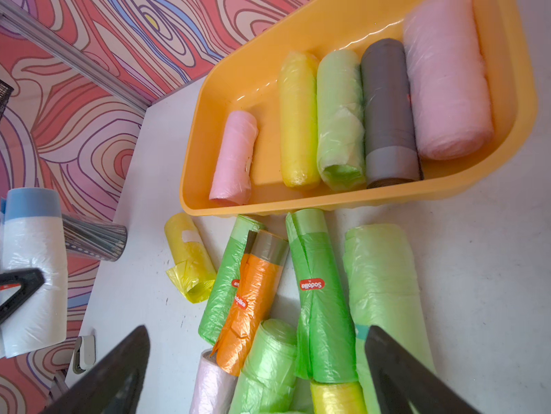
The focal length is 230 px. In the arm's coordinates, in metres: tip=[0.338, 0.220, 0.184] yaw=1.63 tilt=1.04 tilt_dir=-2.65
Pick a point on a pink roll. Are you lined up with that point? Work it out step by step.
Pink roll: pixel (450, 97)
Going straight down, the gripper lands at: (352, 332)
Offset right in the image ≈ 0.112 m
Offset up in the image ≈ 0.166 m
Image right, in the arm's axes = (cos(yaw), sin(yaw)) = (cos(1.63), sin(1.63)) = (-0.059, 0.998)
Image up, in the arm's axes = (-sin(yaw), cos(yaw)) = (-0.998, -0.059)
Move = offset right × image right + offset up × image up = 0.112 × (-0.059, 0.998) + 0.166 × (-0.998, -0.059) = (-0.172, 0.102) m
Goal = tip + move = (0.338, 0.220) + (-0.172, 0.102) = (0.166, 0.322) m
Distance to move = √((-0.172)² + 0.102²) = 0.200 m
Lined up (within 0.02 m)? 0.200 ≥ 0.02, so no
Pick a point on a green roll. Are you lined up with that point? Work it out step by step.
Green roll: pixel (379, 262)
Going straight down, the gripper lands at: (352, 332)
Offset right in the image ≈ 0.034 m
Offset up in the image ≈ 0.048 m
Image right, in the arm's axes = (cos(yaw), sin(yaw)) = (cos(1.63), sin(1.63)) = (-0.059, 0.998)
Image up, in the arm's axes = (-sin(yaw), cos(yaw)) = (-0.998, -0.059)
Move = offset right × image right + offset up × image up = 0.034 × (-0.059, 0.998) + 0.048 × (-0.998, -0.059) = (-0.050, 0.031) m
Goal = tip + move = (0.338, 0.220) + (-0.050, 0.031) = (0.288, 0.251) m
Distance to move = √((-0.050)² + 0.031²) = 0.059 m
Lined up (within 0.02 m)? 0.059 ≥ 0.02, so no
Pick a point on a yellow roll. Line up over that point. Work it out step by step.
Yellow roll: pixel (193, 272)
Going straight down, the gripper lands at: (352, 332)
Offset right in the image ≈ -0.201 m
Offset up in the image ≈ 0.065 m
Image right, in the arm's axes = (cos(yaw), sin(yaw)) = (cos(1.63), sin(1.63)) = (-0.059, 0.998)
Image up, in the arm's axes = (-sin(yaw), cos(yaw)) = (-0.998, -0.059)
Move = offset right × image right + offset up × image up = -0.201 × (-0.059, 0.998) + 0.065 × (-0.998, -0.059) = (-0.053, -0.204) m
Goal = tip + move = (0.338, 0.220) + (-0.053, -0.204) = (0.285, 0.016) m
Distance to move = √((-0.053)² + (-0.204)²) = 0.211 m
Already lined up (within 0.02 m)? 0.211 ≥ 0.02, so no
